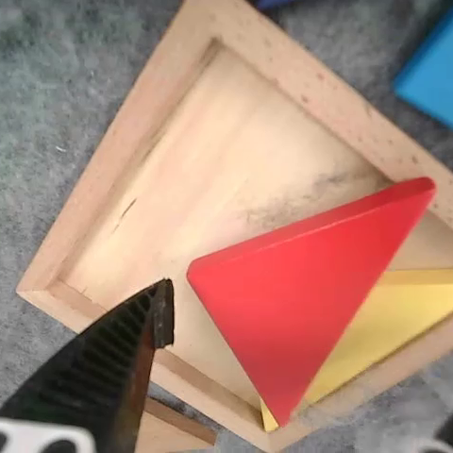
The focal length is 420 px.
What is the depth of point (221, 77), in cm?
11.9
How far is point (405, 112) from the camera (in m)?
0.12
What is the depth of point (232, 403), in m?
0.17
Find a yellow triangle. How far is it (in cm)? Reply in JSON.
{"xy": [408, 301], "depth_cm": 13.2}
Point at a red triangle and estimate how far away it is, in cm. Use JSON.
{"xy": [281, 293], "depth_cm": 12.7}
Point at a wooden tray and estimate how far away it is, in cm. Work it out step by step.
Position in the image: (235, 139)
Endpoints: (107, 132), (447, 351)
Size in pixels = sqrt((447 - 107)^2 + (351 - 132)^2) = 404 px
Physical size ≈ 12.7 cm
Distance from the camera = focal length * physical size / size in pixels = 420 * 12.7 / 404 = 13.2 cm
